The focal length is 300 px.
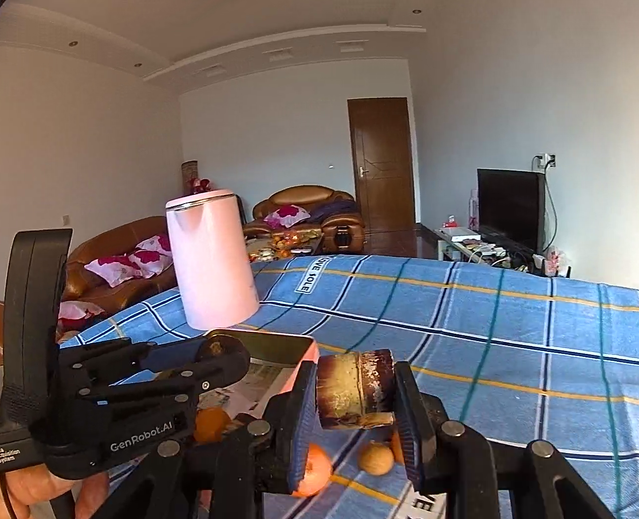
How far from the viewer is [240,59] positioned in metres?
3.37

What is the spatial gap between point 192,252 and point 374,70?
4495 millimetres

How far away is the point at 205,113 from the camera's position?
4.05 m

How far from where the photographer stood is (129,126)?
297.9cm

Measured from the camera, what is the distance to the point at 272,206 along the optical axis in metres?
3.95

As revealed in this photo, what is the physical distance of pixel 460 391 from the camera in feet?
0.84

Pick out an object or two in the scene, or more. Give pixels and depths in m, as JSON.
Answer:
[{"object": "blue checked cloth", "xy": [521, 362], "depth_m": 0.271}]

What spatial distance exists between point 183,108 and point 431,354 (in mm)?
5047

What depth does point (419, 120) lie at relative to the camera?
3.78m

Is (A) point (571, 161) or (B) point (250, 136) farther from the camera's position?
(B) point (250, 136)

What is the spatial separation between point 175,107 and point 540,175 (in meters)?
4.72

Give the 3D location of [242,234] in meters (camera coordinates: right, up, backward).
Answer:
(-0.130, 0.044, -0.500)

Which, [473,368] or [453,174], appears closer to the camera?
[473,368]

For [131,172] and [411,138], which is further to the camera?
[411,138]

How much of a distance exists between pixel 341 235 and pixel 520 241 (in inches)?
84.94

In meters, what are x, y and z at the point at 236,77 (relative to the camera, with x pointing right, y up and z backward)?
(-1.320, 2.784, -3.901)

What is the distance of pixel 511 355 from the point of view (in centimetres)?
28.6

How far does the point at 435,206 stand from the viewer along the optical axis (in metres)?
3.58
